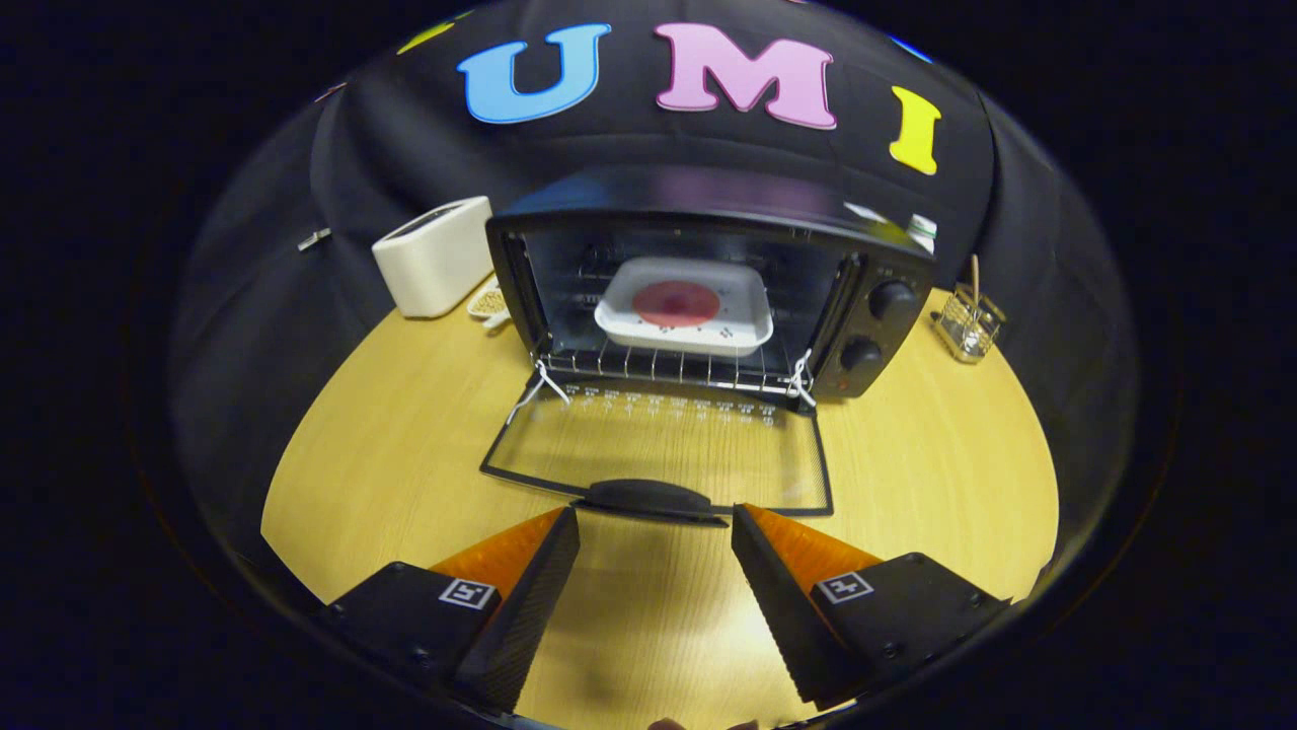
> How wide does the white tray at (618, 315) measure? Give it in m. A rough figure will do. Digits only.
0.15
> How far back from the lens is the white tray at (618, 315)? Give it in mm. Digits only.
265
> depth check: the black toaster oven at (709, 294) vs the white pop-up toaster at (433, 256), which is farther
white pop-up toaster
